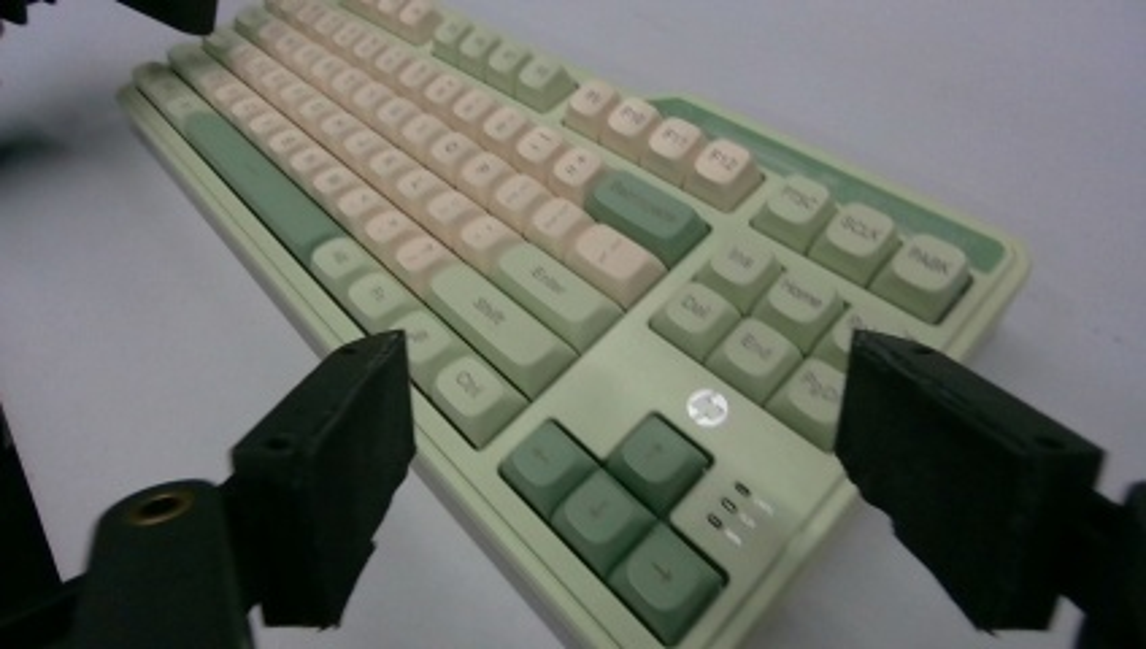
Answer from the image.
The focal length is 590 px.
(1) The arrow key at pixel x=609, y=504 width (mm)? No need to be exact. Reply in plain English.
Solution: 16 mm, roughly.
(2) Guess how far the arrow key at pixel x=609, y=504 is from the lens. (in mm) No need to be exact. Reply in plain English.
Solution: 132 mm.
